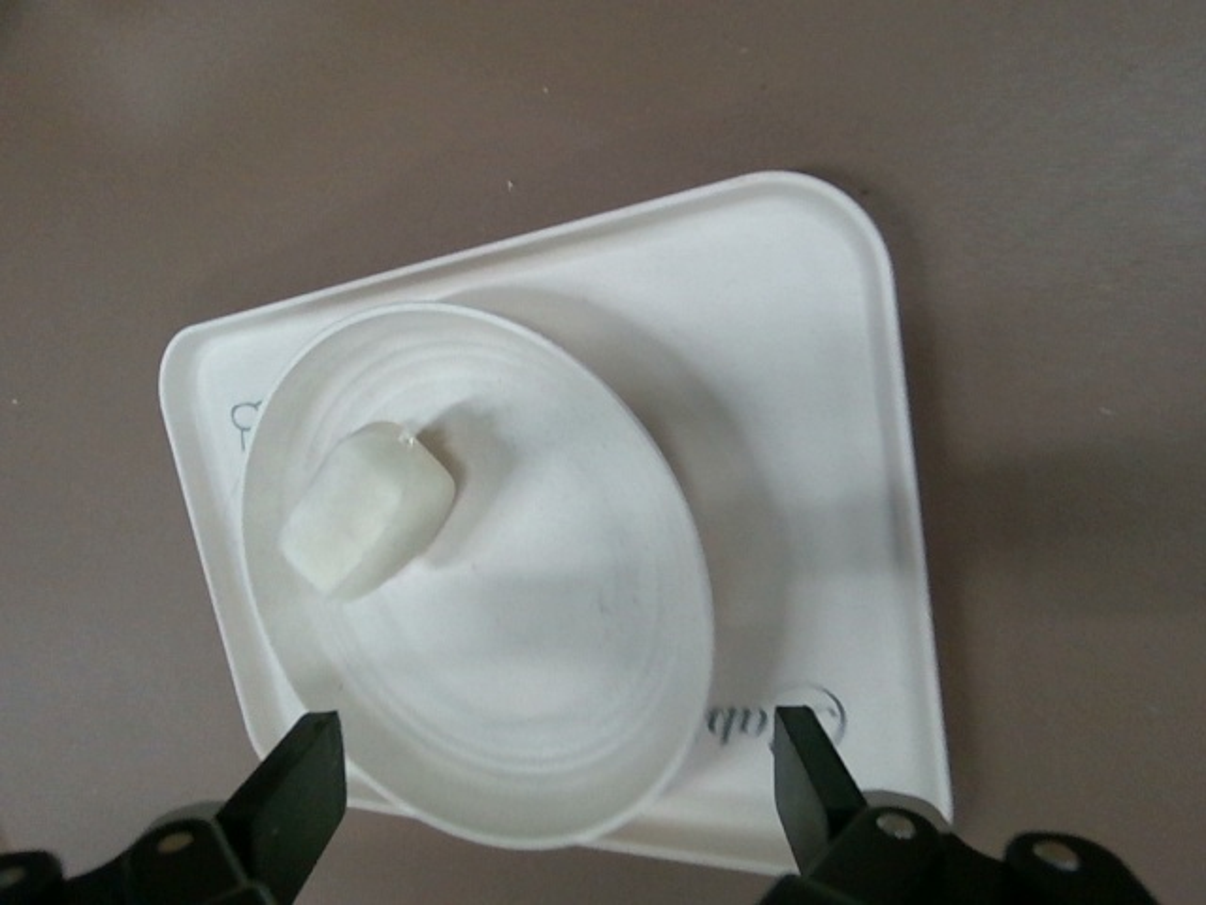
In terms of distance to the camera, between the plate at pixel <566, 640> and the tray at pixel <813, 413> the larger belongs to the plate.
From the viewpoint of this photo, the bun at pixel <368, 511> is 9.6 inches away.
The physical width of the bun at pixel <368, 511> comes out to 2.4 inches.
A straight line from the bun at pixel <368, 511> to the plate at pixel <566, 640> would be 3.3 inches long.
